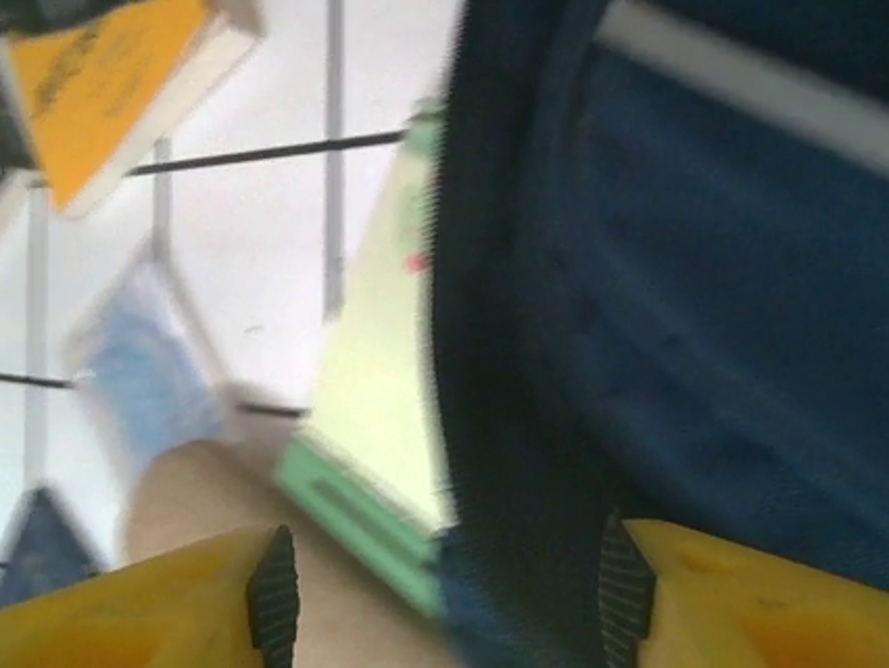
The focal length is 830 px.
If the camera pans left, does the book at x=103, y=88 leave the frame later or earlier than whatever is at the centre right now? Later.
Which way should a virtual pan shift the view, right or left, so that the book at x=103, y=88 drifts toward the edge? Right.
